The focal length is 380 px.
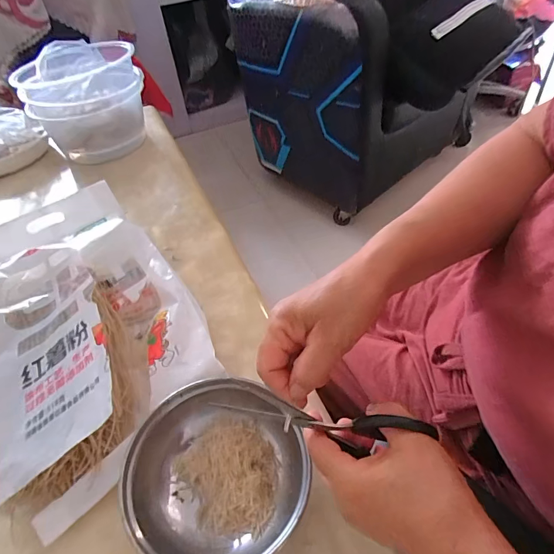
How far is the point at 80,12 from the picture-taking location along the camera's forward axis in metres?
1.450

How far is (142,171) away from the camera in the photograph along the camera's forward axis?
743 mm

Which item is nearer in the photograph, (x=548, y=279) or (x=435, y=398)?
(x=548, y=279)

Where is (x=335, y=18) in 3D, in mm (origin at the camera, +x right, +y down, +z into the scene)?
(138, -617, 931)

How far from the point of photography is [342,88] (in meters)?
1.013

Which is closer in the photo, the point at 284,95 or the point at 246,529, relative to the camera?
the point at 246,529

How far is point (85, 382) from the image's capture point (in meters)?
0.337

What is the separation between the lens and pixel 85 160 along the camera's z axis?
0.791 meters

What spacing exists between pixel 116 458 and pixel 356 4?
104.7 cm

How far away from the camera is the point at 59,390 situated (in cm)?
34.3

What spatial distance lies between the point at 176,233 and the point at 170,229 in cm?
1.4

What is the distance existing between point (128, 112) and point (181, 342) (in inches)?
22.00

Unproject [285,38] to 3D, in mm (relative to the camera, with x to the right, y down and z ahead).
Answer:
(21, -664, 1080)

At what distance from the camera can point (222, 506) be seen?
12.27 inches

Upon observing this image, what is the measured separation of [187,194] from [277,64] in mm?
707

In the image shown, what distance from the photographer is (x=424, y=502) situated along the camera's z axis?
20.8 centimetres

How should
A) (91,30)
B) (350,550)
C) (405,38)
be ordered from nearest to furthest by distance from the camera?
(350,550), (405,38), (91,30)

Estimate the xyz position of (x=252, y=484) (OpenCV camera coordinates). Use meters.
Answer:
(-0.022, 0.181, 0.319)

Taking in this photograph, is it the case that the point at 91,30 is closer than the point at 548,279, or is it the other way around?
the point at 548,279

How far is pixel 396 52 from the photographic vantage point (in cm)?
111.9

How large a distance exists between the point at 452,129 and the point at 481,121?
473 mm

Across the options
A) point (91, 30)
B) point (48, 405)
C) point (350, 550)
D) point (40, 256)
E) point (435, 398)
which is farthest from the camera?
point (91, 30)

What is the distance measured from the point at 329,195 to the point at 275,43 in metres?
0.576
